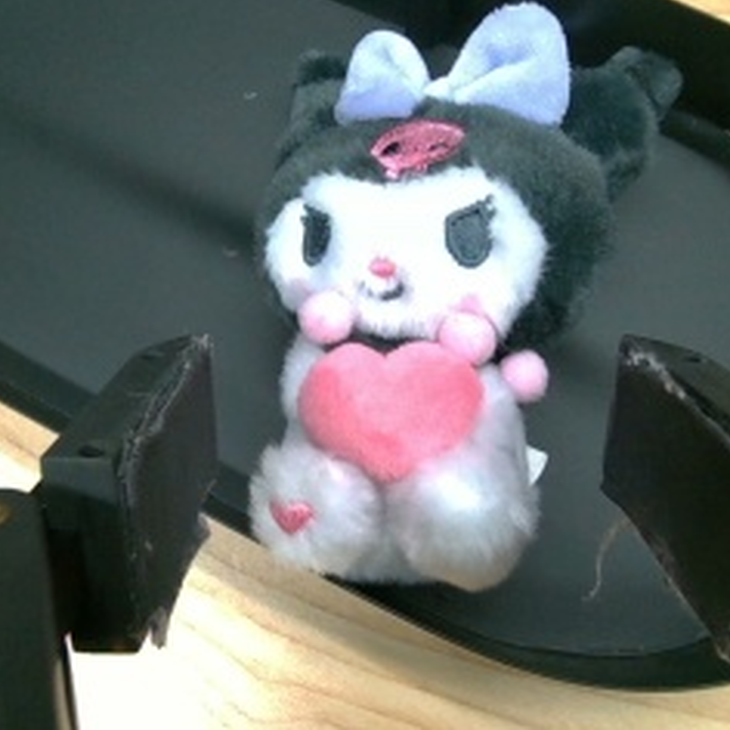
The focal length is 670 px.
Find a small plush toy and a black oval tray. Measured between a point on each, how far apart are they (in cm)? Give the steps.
Small plush toy: pixel (446, 180), depth ≈ 13.5 cm
Black oval tray: pixel (4, 137), depth ≈ 18.8 cm
Gap in the image plane ≈ 12.0 cm
Depth gap = 18.8 - 13.5 = 5.3 cm
Straight-line distance = sqrt(gap in the image plane^2 + depth gap^2) = sqrt(12.0^2 + 5.3^2) = 13.1 cm
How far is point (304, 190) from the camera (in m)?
0.140
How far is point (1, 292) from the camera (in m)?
0.177
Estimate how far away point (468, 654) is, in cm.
15.3
